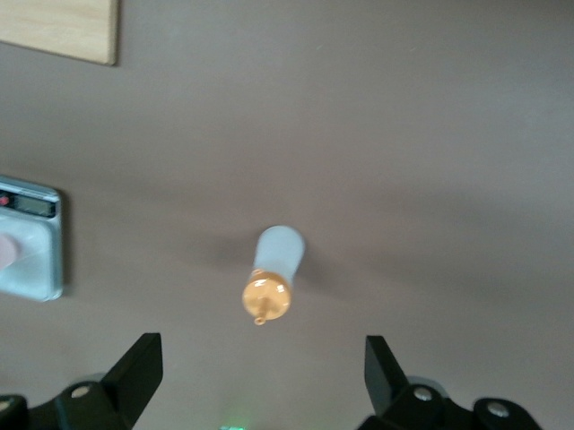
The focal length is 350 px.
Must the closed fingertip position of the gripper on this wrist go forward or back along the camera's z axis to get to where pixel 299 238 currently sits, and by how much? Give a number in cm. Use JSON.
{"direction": "forward", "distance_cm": 35.2}

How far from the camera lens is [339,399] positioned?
619mm

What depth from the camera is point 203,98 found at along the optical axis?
0.486m

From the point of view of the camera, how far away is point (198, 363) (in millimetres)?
632

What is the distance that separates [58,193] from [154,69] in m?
0.251

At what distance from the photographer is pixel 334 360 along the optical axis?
0.594 m

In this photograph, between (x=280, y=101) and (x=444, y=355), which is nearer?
(x=280, y=101)

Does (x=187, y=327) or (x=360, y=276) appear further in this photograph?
(x=187, y=327)

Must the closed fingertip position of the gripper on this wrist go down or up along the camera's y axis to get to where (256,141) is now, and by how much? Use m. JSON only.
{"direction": "up", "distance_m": 0.166}

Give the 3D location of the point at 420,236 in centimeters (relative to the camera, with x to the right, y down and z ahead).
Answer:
(19.3, 3.0, 50.9)

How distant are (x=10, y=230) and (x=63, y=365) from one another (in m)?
0.296

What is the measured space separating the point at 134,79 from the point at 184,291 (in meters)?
0.340

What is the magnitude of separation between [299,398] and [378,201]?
392mm

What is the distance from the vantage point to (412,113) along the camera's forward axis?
45.9 cm

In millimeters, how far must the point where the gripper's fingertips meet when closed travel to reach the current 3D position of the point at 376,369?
56

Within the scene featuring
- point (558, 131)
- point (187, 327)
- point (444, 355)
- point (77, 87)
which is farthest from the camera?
point (187, 327)

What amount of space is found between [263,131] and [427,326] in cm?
39.8

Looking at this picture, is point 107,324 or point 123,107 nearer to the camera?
point 123,107

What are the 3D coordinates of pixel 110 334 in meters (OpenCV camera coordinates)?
(-0.330, 0.218, 0.636)

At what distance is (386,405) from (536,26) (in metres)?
0.493

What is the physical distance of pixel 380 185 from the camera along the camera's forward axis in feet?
1.619

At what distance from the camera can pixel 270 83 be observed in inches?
18.48

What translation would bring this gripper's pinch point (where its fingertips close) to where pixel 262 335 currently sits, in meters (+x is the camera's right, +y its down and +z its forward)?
(-0.035, 0.145, 0.432)

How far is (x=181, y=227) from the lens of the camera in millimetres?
552

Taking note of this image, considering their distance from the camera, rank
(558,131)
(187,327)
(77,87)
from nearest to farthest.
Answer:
(558,131) → (77,87) → (187,327)

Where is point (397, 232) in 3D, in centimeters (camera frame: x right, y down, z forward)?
(16.0, 2.3, 51.1)

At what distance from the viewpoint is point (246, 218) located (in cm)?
53.3
